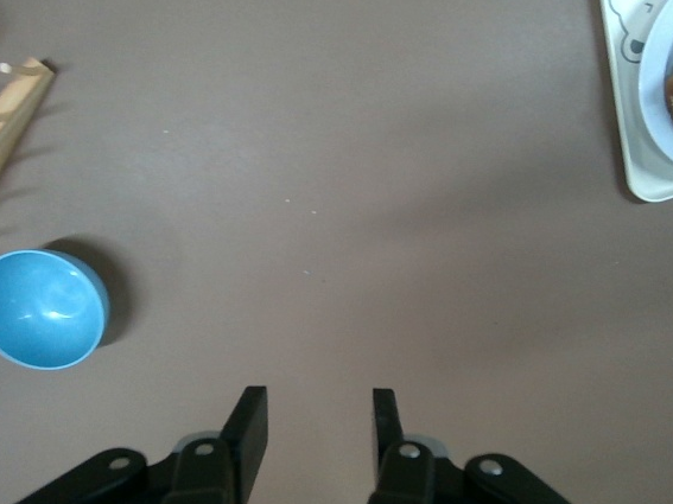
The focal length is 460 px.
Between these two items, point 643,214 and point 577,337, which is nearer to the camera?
point 643,214

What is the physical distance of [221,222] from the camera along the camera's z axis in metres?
0.526

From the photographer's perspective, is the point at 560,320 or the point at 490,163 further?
the point at 560,320

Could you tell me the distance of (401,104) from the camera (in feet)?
1.632

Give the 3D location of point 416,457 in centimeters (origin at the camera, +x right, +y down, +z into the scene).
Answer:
(2.0, 5.1, 11.4)

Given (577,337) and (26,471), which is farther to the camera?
(26,471)

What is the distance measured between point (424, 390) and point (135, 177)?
0.426 m

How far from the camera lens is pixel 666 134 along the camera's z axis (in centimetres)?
47.3

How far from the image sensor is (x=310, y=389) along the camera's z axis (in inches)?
22.62

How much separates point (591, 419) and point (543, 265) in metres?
0.227

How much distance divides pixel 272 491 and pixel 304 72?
52.6 centimetres

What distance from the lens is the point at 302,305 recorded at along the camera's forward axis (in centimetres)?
54.9

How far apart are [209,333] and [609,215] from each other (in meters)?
0.494

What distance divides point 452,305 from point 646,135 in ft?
0.947

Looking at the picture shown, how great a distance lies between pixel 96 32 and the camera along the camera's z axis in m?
0.479

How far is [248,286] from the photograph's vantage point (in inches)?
21.38

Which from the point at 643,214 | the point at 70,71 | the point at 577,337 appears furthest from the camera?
the point at 577,337

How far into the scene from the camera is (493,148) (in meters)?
0.509

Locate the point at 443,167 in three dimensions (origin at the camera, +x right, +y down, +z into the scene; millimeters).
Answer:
(120, -94, 513)

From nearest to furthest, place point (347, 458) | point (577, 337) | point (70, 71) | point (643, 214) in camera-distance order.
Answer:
point (70, 71), point (643, 214), point (577, 337), point (347, 458)

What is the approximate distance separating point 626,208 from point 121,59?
584mm

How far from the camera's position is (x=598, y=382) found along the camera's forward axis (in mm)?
576

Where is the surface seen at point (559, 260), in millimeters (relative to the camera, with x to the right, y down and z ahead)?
(265, 10, 539)
